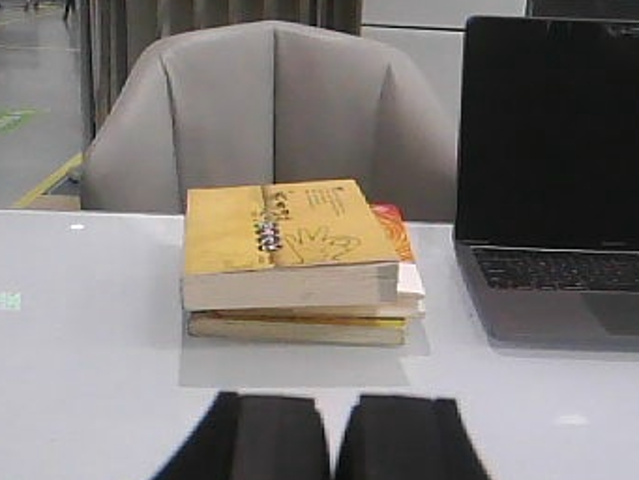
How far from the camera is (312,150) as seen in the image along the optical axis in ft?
3.98

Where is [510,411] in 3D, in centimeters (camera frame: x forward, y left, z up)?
(55.9, -11.7, -10.5)

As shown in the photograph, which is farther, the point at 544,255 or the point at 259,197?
the point at 544,255

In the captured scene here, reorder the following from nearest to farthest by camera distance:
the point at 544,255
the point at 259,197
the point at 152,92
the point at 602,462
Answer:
the point at 602,462, the point at 259,197, the point at 544,255, the point at 152,92

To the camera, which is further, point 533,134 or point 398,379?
point 533,134

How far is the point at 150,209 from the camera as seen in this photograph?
1117 mm

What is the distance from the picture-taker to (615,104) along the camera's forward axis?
2.690 feet

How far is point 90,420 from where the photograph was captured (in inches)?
21.09

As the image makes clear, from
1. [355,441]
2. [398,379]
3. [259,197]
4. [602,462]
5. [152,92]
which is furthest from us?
[152,92]

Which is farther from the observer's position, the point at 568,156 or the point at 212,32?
the point at 212,32

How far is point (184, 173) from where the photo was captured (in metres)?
1.16

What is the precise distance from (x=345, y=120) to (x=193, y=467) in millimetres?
1113

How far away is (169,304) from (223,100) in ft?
1.75

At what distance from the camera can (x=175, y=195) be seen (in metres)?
1.15

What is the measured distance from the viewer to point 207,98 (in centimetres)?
117.4

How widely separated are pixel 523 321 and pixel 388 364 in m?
0.12

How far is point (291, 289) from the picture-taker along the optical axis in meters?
0.60

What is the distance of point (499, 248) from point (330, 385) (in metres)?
0.30

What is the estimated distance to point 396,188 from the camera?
1.16 metres

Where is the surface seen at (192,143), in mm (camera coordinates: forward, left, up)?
(1165, 161, 122)

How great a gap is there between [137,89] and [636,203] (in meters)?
0.61

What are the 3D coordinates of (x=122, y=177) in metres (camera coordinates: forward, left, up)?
(1.085, 0.231, 0.074)

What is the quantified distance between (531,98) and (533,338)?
10.33 inches
